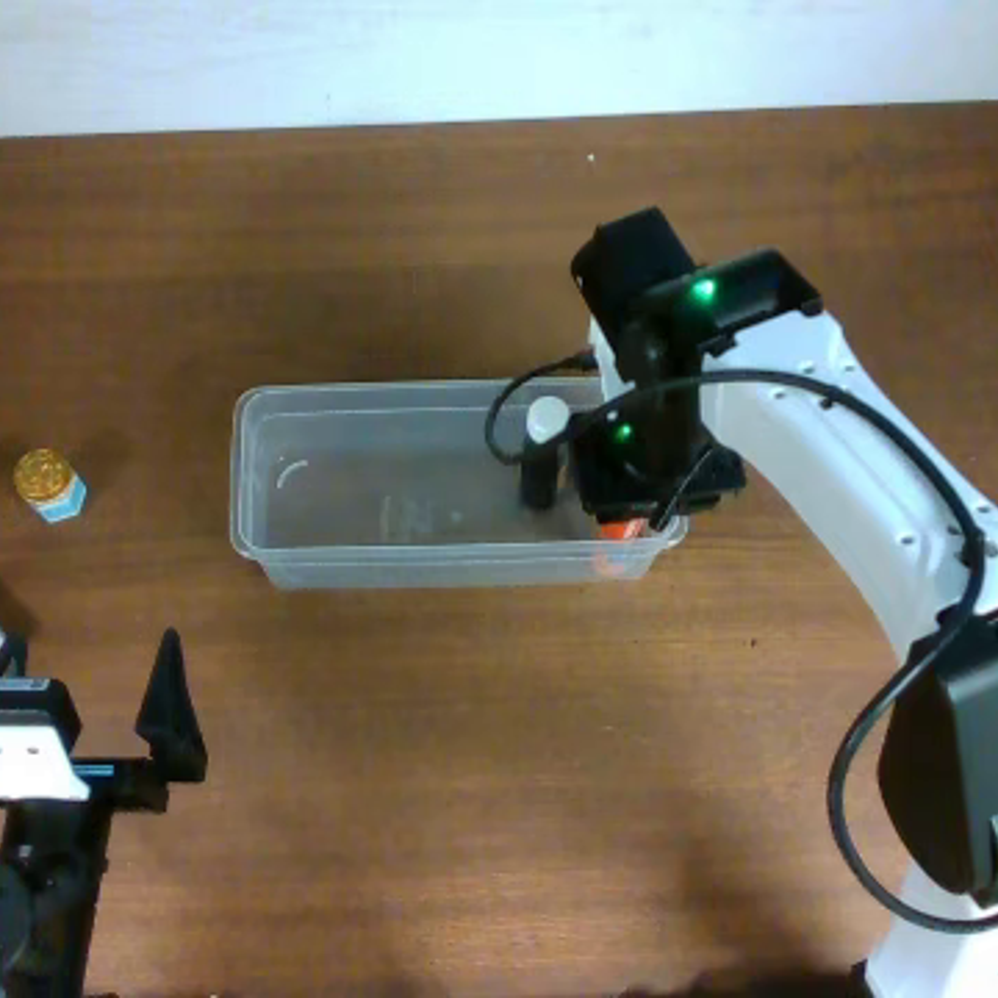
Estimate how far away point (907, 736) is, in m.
0.498
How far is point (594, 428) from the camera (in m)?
0.779
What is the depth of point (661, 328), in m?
0.613
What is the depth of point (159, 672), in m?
0.726
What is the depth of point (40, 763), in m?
0.699
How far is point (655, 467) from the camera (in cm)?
73.4
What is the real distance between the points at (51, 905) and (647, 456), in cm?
39.8
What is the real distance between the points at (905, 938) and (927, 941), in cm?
2.8
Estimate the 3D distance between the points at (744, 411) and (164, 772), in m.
0.392
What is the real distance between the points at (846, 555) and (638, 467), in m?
0.212
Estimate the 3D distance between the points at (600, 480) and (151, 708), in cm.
29.3
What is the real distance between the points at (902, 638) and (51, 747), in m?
0.457
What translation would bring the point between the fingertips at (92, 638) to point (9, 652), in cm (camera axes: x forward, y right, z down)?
-0.4, -4.9, 0.8
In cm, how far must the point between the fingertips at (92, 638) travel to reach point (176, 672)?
5.8
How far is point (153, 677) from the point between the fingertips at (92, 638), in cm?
6.5
